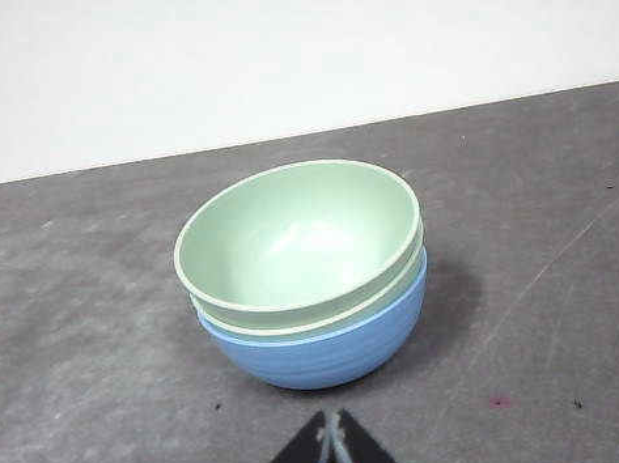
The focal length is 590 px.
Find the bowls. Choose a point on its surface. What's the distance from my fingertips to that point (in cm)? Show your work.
Where the fingertips would meet: pixel (331, 425), depth: about 13.4 cm
Bowls: pixel (304, 268), depth: about 37.8 cm
Ahead = object depth - fingertip depth = 37.8 - 13.4 = 24.4 cm
Right of the fingertips: about -1.8 cm
Down from the fingertips: about -5.4 cm
Distance = sqrt(ahead^2 + right^2 + down^2) = sqrt(24.4^2 + (-1.8)^2 + (-5.4)^2) = 25.1 cm
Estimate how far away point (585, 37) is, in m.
0.634
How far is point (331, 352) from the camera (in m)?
0.292
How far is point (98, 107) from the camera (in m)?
0.772
